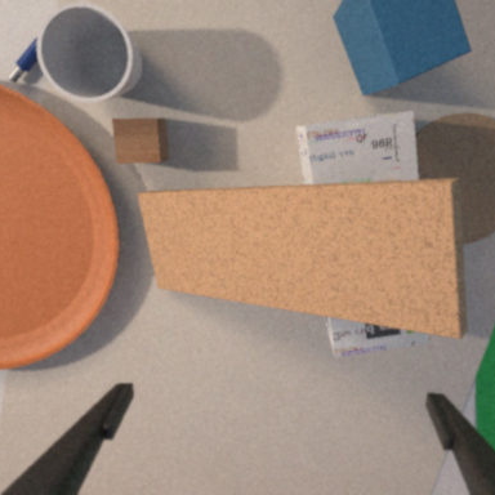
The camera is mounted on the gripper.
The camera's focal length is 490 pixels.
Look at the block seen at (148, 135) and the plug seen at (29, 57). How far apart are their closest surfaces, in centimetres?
6.3
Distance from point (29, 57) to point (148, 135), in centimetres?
9.3
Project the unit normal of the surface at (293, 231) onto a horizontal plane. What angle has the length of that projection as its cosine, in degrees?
49
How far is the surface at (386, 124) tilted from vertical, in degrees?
90
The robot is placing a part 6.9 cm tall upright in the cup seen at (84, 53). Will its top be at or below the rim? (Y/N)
N.
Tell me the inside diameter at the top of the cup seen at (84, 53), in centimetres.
4.8
